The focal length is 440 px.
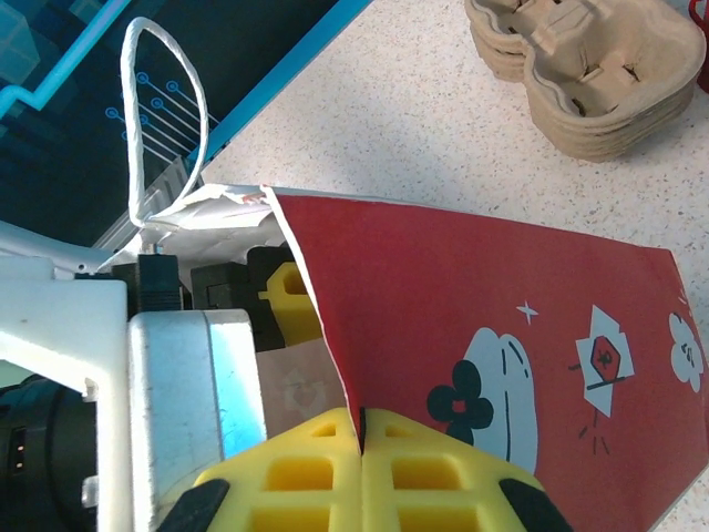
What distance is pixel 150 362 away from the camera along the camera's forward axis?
0.264ft

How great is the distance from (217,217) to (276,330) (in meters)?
0.06

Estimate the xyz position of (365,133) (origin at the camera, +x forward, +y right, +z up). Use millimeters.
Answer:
(549, 11, 174)

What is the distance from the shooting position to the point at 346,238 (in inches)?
4.04

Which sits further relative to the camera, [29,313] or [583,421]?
[583,421]

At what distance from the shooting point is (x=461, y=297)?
0.396ft

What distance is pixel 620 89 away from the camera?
35.0 cm

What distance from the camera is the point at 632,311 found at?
0.19m

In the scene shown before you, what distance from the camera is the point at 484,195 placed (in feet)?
1.44

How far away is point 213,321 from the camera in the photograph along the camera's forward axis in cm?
9.0

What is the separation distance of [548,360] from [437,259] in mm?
54

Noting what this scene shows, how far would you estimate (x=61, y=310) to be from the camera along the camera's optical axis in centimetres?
8.4

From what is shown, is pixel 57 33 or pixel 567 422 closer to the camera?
pixel 567 422

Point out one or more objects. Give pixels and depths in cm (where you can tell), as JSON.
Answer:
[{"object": "white cord handle", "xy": [130, 116]}, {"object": "paper bag", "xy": [476, 299], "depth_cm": 12.5}]

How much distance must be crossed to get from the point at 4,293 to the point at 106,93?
0.68 m

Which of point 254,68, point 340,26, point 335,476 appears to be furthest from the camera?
point 254,68

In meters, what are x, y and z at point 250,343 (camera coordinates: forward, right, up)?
(0.091, -0.022, -0.015)

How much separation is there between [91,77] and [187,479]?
70.7 cm
